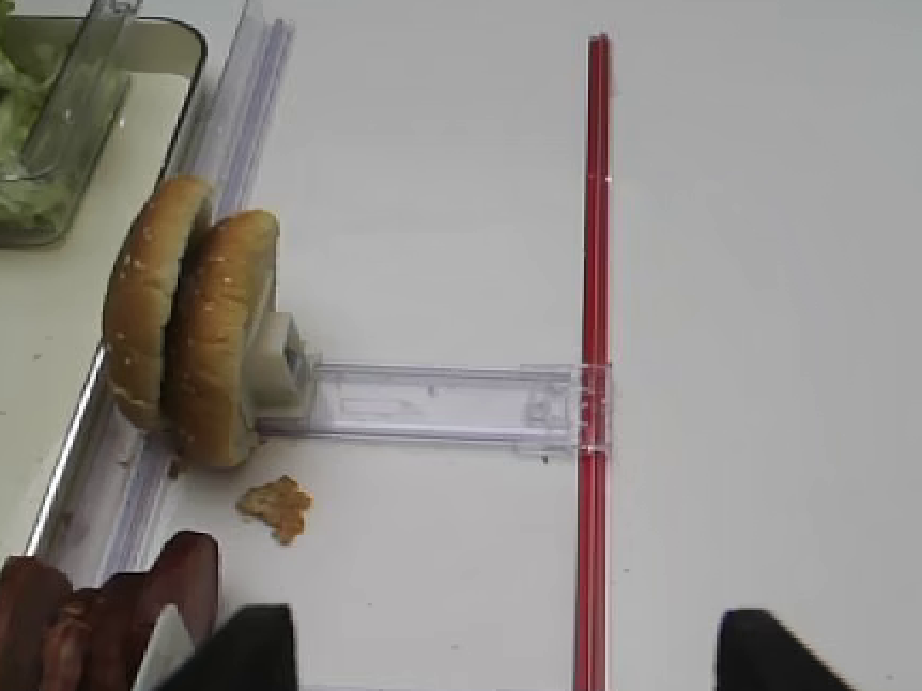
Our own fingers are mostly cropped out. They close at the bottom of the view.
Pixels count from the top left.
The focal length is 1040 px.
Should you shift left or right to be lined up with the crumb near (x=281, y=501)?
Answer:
left
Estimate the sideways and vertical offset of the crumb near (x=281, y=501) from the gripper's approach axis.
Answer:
left: 8.1 cm, down: 9.9 cm
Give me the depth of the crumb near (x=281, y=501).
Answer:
37.9 cm
